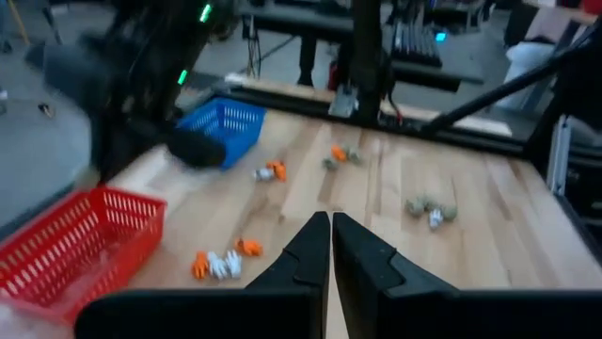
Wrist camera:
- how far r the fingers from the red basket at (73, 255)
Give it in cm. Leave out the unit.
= 38.2
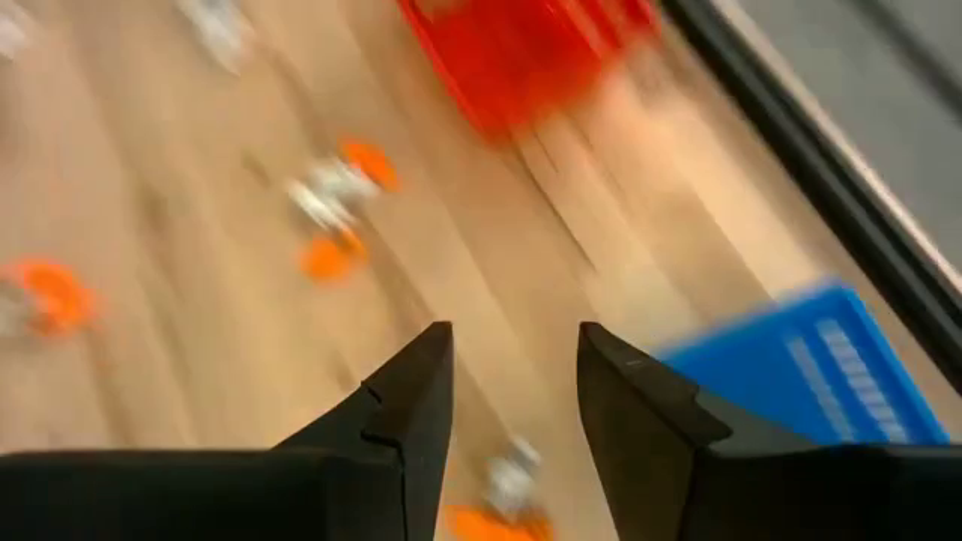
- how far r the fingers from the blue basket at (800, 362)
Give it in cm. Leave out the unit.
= 19.9
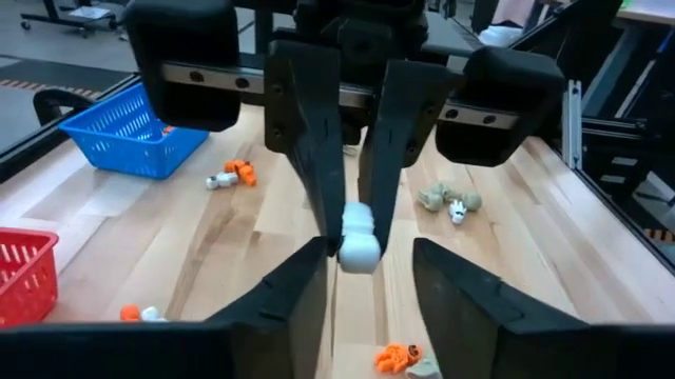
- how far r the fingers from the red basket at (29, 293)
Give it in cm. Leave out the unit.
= 25.0
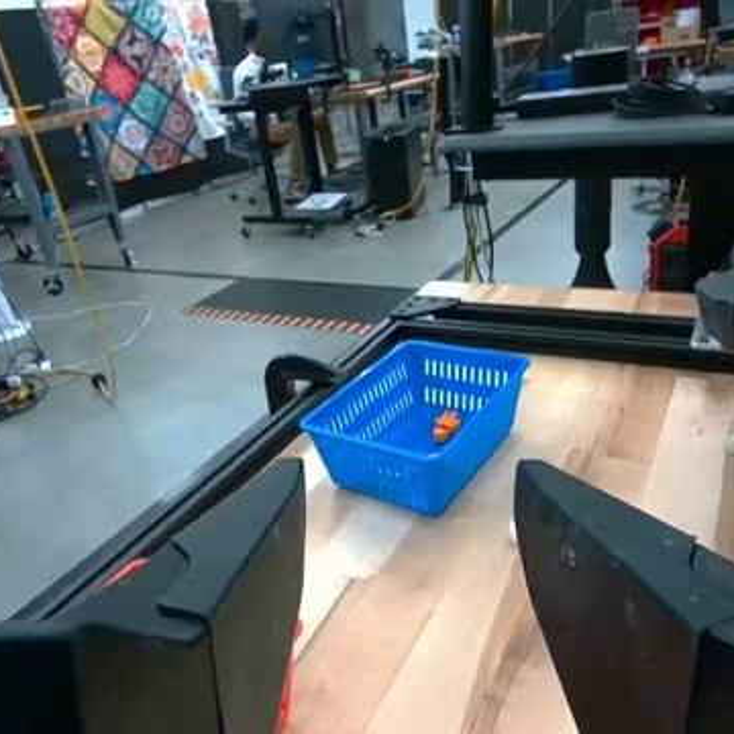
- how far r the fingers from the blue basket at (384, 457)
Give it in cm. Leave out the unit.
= 32.4
